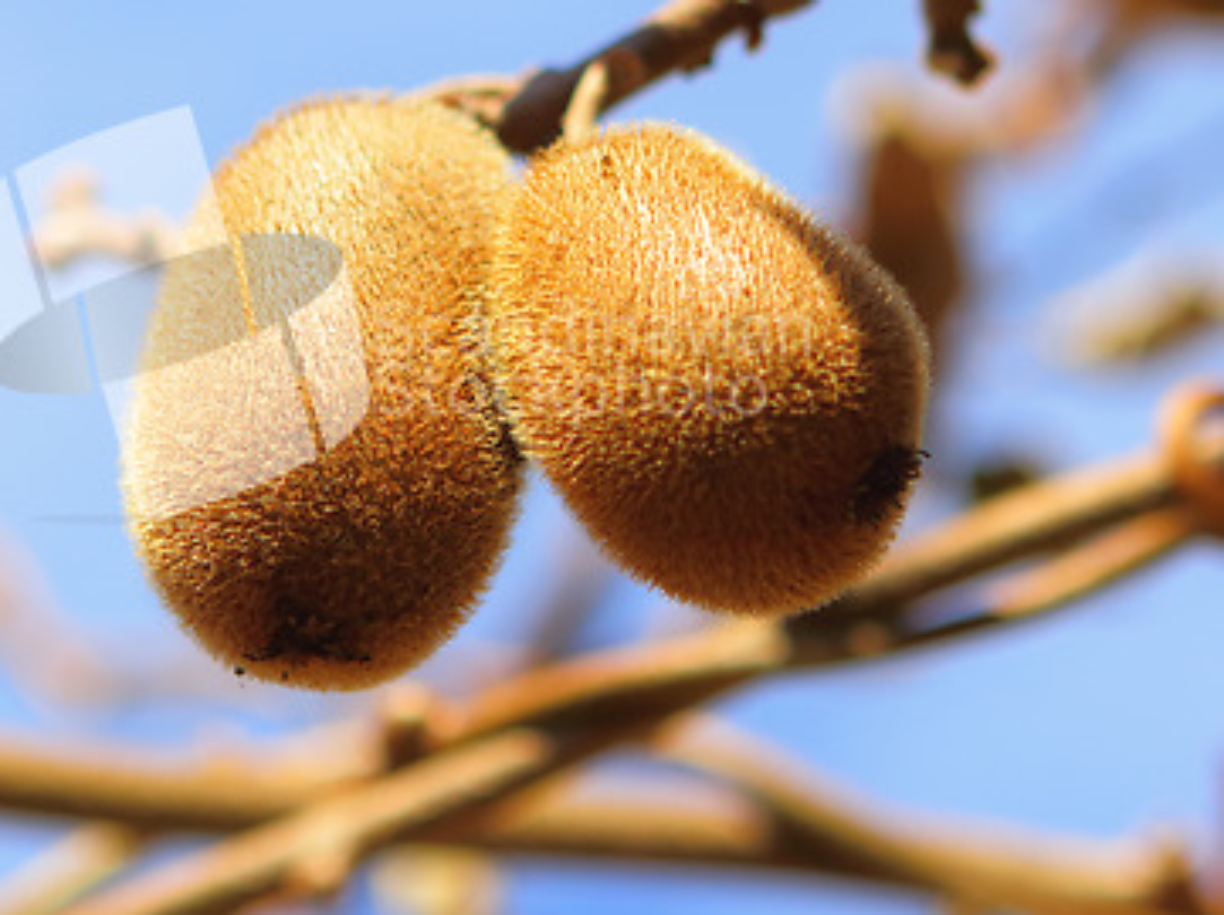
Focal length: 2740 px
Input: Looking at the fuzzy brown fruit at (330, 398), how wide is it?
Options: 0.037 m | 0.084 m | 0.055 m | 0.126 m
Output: 0.037 m
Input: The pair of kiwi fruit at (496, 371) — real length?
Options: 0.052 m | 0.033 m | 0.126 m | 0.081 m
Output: 0.081 m
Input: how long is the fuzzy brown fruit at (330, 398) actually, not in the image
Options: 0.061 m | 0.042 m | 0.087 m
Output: 0.061 m
